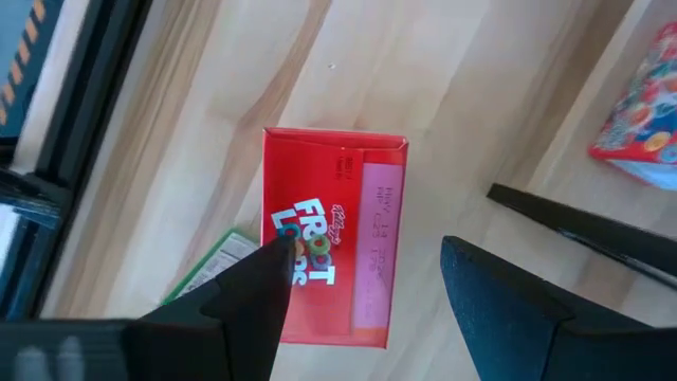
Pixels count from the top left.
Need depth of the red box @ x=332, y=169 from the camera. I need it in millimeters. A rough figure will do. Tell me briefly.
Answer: Maybe 105 mm.
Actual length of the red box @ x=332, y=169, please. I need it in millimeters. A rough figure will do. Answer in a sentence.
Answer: I'd put the red box @ x=332, y=169 at 70 mm.
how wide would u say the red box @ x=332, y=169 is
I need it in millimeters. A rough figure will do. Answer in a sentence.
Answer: My estimate is 43 mm.
